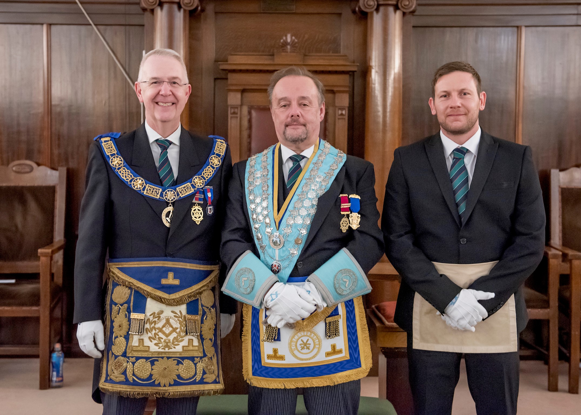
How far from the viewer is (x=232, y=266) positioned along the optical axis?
5.77 ft

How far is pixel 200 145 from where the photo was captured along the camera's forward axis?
6.49 ft

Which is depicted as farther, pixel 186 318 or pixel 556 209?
pixel 556 209

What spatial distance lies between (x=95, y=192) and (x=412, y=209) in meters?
1.12

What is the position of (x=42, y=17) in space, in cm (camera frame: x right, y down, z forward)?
(-179, -136, 385)

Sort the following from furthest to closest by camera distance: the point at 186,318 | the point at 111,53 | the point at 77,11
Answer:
the point at 77,11 → the point at 111,53 → the point at 186,318

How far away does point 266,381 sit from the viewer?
68.8 inches

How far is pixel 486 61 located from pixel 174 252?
3.03 m

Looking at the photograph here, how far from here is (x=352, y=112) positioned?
3939 millimetres

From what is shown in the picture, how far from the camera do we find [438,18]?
3.87 m

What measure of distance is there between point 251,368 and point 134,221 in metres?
0.64

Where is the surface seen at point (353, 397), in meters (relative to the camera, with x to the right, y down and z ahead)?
(0.21, 0.63, 1.76)

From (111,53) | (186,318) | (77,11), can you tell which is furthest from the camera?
(77,11)

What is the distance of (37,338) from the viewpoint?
395 cm

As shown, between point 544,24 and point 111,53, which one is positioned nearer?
point 111,53

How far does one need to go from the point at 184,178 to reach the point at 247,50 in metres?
2.27

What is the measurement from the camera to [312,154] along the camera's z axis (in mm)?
1905

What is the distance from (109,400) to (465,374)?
102 inches

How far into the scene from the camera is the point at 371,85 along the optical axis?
3.73 metres

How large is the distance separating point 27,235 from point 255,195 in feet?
8.59

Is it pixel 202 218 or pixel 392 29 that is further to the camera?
pixel 392 29

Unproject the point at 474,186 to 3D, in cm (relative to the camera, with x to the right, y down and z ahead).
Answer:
(64, -7, 188)

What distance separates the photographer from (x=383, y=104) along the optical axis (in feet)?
12.3
